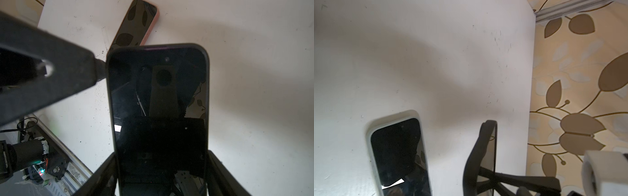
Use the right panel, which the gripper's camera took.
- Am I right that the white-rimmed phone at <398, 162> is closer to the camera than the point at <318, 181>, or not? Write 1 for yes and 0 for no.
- 0
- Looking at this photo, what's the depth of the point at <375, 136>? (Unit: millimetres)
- Depth: 174mm.
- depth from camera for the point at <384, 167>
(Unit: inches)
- Looks like 7.2in.
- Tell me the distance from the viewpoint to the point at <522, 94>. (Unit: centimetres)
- Looks like 58.8cm.
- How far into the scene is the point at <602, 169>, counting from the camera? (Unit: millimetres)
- The point at <602, 169> sits about 106mm away.
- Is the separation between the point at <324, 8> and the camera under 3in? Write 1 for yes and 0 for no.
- 0
